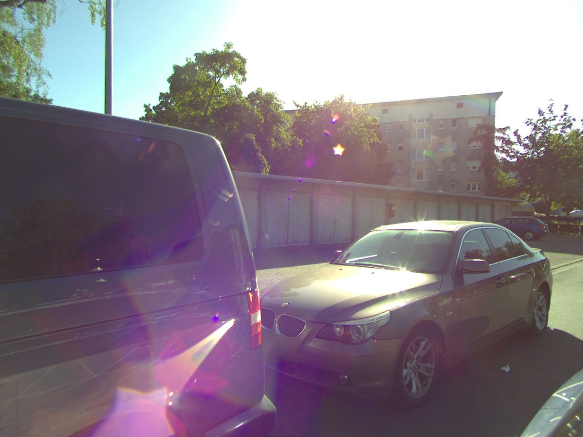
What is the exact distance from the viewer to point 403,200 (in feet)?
67.9

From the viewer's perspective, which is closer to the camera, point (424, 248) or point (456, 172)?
point (424, 248)

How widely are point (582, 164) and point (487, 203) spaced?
1165cm

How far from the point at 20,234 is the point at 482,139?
175 feet

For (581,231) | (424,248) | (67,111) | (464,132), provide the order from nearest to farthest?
(67,111) → (424,248) → (581,231) → (464,132)

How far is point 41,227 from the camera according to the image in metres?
1.29

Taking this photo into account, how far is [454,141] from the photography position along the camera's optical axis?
4810 centimetres

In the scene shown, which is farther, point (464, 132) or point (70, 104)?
point (464, 132)

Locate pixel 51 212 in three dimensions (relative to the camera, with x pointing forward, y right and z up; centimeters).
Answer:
(130, -89, 2)

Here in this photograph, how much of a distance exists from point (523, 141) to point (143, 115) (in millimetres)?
41245

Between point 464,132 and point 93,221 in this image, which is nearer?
point 93,221

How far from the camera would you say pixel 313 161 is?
1202 inches

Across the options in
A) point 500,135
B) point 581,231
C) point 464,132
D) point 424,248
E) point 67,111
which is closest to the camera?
point 67,111

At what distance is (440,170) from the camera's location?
159ft

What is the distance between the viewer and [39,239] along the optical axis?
1.26 m

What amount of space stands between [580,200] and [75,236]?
49809mm

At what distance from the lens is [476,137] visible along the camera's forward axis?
47.3 metres

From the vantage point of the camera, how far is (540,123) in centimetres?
3120

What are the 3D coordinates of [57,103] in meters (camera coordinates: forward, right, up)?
(1.39, -0.93, 0.44)

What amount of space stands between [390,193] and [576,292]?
40.9ft

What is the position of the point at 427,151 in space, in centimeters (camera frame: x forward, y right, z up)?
(4909, 1810, 862)

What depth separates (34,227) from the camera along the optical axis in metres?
1.27

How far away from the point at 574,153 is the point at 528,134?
15.7 feet
